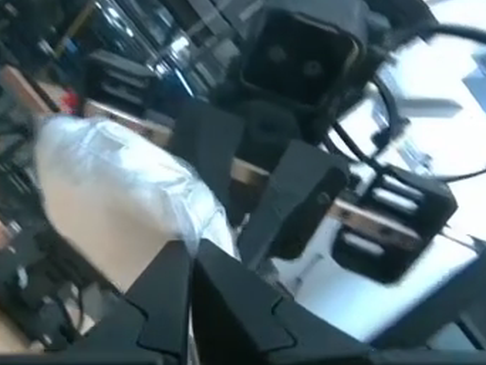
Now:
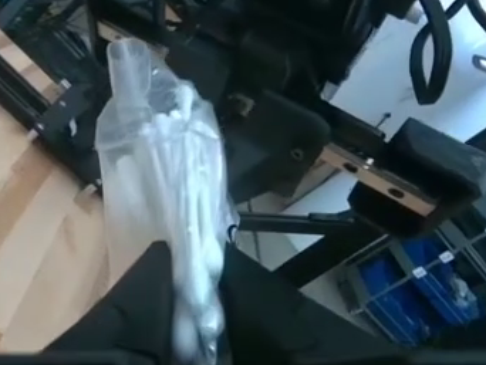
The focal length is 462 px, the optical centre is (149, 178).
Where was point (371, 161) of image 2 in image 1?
moved
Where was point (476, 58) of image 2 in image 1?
hidden
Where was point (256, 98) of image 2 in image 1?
moved
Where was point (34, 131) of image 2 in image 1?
out of view
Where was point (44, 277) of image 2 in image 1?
out of view
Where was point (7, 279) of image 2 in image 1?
out of view
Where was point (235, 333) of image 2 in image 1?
on the gripper
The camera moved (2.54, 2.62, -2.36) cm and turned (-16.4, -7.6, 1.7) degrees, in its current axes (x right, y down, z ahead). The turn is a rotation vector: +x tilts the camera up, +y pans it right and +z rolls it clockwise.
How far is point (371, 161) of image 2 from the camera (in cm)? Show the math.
In image 1: it moved, so can't triangulate
Estimated depth ≈ 18.6 cm
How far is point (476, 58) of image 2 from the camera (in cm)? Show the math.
In image 1: hidden, so can't triangulate
Estimated depth ≈ 390.5 cm
